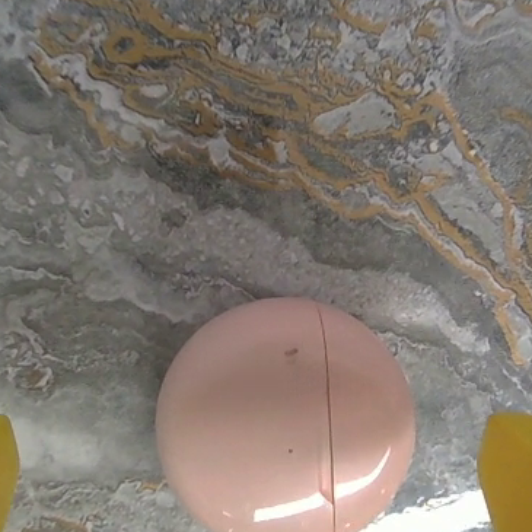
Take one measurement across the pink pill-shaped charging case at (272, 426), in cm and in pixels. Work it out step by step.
Real span ≈ 5.0 cm
Opposite edges: (156, 426), (414, 426)
Apparent span = 414 − 156 = 258 px
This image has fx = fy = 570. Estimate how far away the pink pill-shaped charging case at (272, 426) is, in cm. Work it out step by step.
Depth = focal length × real span ÷ apparent span = 570 × 5.0 ÷ 258 = 11.0 cm
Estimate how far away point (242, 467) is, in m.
0.102
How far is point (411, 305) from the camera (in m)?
0.125
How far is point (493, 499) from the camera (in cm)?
8.8
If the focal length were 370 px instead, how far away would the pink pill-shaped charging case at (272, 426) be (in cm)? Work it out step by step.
Depth = focal length × real span ÷ apparent span = 370 × 5.0 ÷ 258 = 7.2 cm
